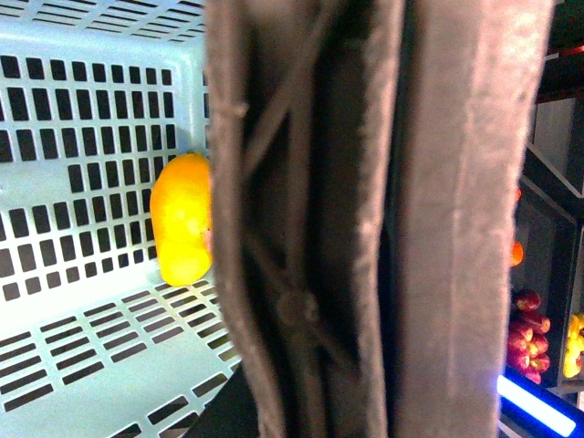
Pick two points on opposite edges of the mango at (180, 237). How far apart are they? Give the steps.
Actual span ≈ 10.9 cm
Endpoints: (180, 155), (181, 286)
Span in pixels = √((181 - 180)² + (286 - 155)²) = 131 px
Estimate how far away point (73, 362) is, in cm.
25.0
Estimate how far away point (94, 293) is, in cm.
30.1
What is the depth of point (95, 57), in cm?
25.7
